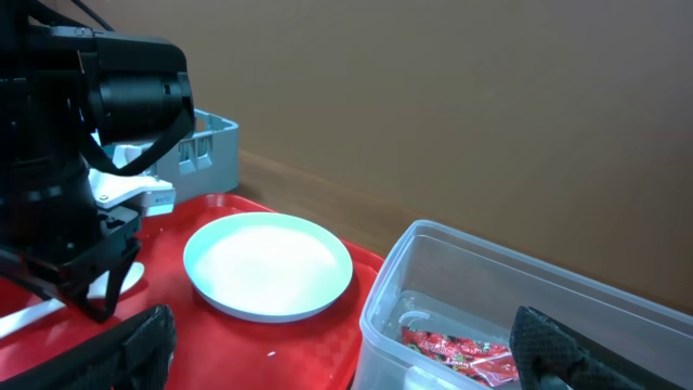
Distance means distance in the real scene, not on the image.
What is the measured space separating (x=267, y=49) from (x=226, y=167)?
250 mm

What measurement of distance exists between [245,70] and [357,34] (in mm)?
239

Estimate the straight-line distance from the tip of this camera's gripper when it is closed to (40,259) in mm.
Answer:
224

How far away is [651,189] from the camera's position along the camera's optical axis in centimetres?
47.0

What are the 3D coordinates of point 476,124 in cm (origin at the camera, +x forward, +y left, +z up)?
(53.5, -20.4, 10.6)

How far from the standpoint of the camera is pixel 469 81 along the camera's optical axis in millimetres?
521

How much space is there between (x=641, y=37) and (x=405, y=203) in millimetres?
384

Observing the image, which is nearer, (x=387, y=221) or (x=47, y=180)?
(x=47, y=180)

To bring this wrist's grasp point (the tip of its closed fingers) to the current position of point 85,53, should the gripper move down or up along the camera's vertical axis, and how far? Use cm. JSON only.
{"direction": "up", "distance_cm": 11.5}

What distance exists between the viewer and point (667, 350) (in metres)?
0.298

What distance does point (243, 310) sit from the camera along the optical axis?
0.318 m

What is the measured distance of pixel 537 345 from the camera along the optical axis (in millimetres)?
83

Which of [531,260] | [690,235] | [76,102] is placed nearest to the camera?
[76,102]

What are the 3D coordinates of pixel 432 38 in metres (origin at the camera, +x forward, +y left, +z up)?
(0.522, -0.133, 0.232)

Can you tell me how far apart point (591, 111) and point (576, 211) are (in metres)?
0.146

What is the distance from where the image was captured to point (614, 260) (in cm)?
51.6

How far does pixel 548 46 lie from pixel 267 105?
47.0cm

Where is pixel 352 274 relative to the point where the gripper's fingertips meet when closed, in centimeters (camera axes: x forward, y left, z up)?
(32.7, -1.1, -6.2)

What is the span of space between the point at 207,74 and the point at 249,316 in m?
0.562

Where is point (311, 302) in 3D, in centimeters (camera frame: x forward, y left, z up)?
(35.7, 3.2, -11.1)

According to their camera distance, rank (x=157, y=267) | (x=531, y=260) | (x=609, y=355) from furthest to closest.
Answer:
(x=157, y=267)
(x=531, y=260)
(x=609, y=355)

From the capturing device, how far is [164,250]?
15.48 inches

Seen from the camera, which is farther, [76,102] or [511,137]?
[511,137]

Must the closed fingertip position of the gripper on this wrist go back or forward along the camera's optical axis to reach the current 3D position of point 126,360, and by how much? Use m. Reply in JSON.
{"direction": "back", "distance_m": 0.020}

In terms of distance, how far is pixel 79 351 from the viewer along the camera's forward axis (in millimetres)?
66

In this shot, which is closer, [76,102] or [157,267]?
[76,102]

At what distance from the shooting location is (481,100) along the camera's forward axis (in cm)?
52.2
